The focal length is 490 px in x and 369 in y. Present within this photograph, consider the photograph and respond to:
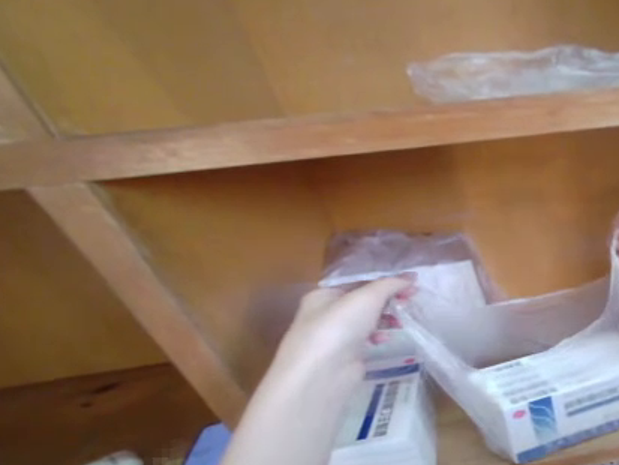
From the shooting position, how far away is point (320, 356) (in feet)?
0.894

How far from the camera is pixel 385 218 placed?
0.646 metres

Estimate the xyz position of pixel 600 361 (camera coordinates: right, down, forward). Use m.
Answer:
(0.196, 0.124, 0.315)

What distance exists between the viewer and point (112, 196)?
0.323 metres

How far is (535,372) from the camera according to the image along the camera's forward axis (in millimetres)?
348

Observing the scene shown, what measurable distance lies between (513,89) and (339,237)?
12.86 inches

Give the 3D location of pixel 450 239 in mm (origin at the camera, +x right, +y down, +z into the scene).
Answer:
(145, 4, 581)

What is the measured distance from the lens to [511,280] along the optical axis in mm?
633

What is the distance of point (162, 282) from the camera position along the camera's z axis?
1.069 ft

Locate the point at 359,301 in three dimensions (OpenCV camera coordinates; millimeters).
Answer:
(23, 51, 302)

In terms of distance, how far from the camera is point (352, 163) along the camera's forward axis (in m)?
0.640

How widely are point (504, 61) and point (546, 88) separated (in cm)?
3.5

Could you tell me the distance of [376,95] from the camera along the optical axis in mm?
619

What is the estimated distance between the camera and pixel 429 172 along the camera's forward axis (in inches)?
24.41

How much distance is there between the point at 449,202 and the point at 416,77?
272 mm
